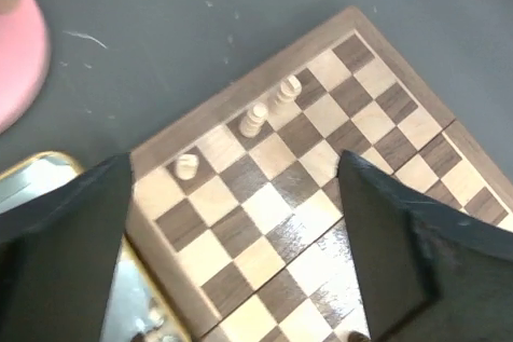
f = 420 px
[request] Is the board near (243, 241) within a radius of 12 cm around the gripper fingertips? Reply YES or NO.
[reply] NO
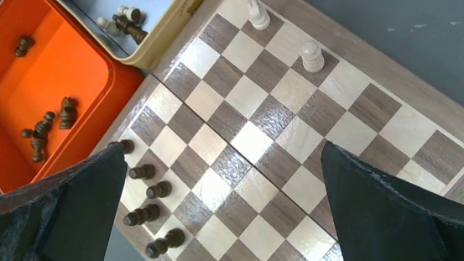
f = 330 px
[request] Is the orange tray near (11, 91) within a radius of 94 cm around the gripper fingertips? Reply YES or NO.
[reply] YES
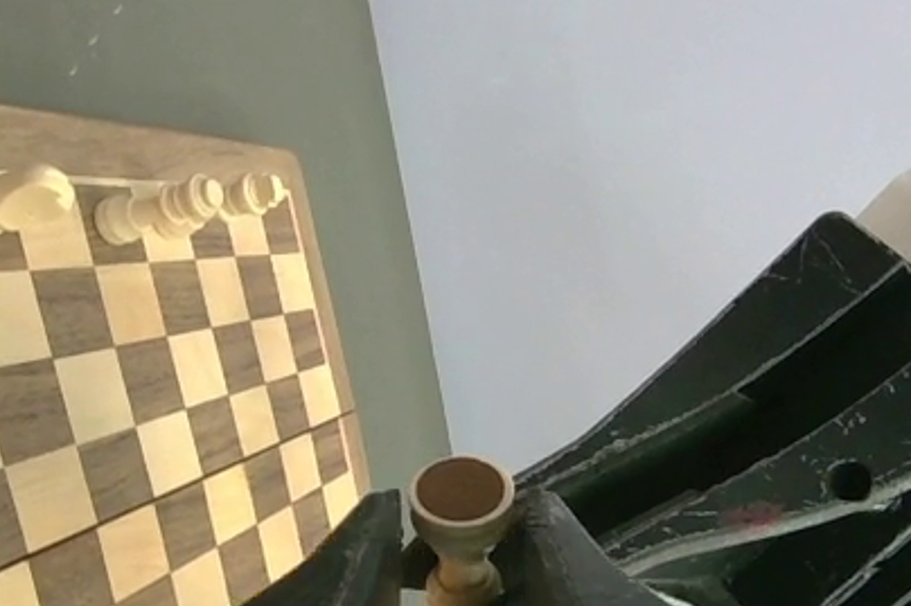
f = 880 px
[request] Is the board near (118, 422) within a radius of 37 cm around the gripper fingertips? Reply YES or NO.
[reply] YES
